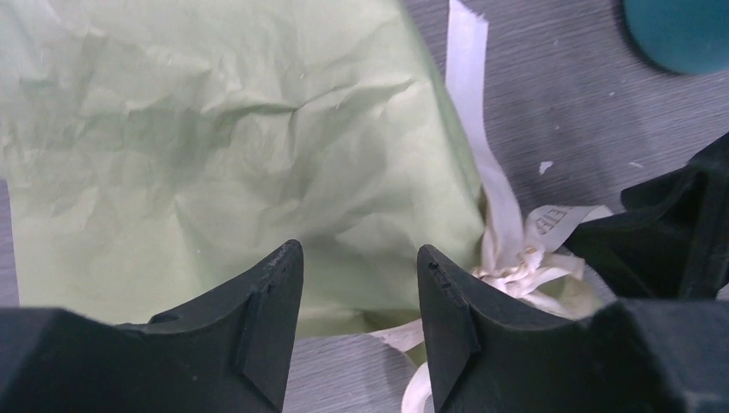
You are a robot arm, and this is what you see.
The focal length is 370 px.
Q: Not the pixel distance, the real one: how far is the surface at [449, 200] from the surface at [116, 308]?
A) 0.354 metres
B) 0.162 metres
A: B
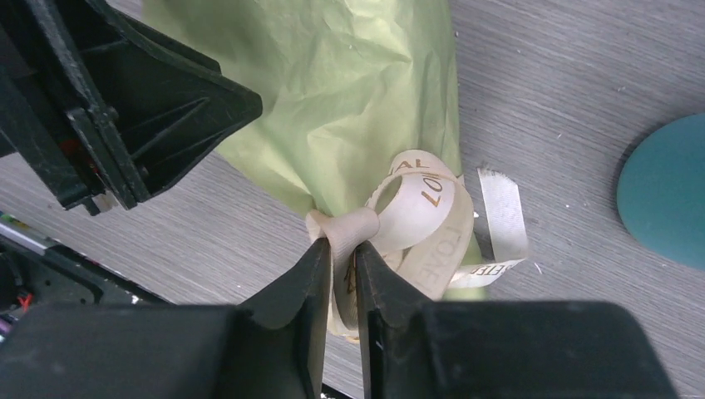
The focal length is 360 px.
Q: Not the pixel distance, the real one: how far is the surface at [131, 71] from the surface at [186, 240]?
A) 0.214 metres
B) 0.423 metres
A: A
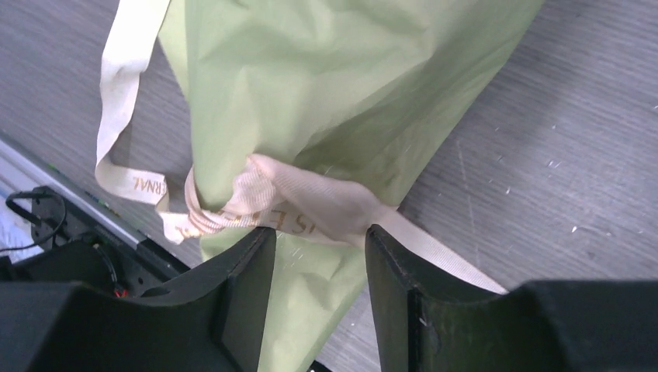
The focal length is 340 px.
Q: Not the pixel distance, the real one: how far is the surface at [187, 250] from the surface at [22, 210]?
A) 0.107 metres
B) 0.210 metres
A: B
